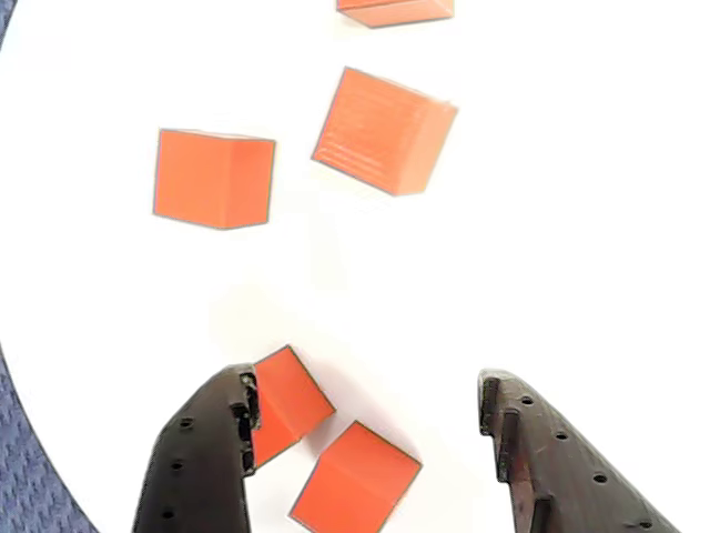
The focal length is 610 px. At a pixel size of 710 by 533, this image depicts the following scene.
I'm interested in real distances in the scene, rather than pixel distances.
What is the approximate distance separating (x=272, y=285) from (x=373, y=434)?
47 mm

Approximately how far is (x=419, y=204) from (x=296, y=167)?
0.113 feet

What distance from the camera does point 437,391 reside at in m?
0.147

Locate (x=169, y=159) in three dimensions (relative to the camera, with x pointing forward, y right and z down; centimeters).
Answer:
(13.1, -5.3, -2.4)

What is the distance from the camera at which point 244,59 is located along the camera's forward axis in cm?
15.8

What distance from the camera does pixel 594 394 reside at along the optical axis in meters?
0.134

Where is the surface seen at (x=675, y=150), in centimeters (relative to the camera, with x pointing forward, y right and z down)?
(12.3, 6.2, -2.5)

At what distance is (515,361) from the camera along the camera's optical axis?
14.0 cm

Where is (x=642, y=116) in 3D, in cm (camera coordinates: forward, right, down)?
(12.5, 5.5, -3.3)

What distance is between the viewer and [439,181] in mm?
142

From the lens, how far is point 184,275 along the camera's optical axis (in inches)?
6.68

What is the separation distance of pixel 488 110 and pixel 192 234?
90 mm

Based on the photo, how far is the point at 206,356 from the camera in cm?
16.9

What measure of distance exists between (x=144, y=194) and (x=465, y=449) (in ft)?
0.393

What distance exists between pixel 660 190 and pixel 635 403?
5.0cm

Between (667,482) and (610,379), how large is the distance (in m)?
0.033

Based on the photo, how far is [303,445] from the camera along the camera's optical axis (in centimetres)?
16.0

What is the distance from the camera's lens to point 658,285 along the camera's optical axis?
127 mm
